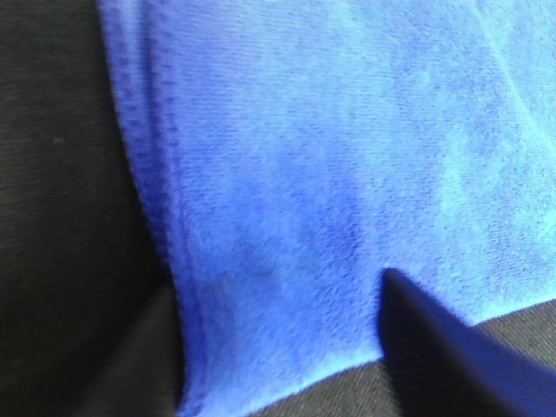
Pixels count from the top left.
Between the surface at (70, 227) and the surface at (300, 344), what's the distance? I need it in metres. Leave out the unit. 0.068
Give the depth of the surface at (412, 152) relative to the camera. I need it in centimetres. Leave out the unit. 14.9
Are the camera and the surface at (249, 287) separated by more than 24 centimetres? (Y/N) N.
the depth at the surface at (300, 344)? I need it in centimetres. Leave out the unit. 12.0
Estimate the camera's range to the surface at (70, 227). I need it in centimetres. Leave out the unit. 10.9
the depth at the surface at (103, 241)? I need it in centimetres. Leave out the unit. 11.2
